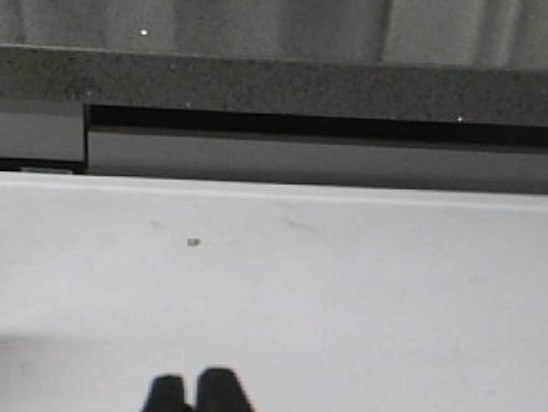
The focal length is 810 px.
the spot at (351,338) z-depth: 43.6 cm
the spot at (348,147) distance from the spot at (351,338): 19.9 cm
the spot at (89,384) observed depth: 38.1 cm
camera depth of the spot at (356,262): 50.6 cm
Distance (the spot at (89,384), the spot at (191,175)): 24.6 cm
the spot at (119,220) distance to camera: 52.9 cm
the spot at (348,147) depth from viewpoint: 59.9 cm
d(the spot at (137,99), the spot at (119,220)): 8.6 cm
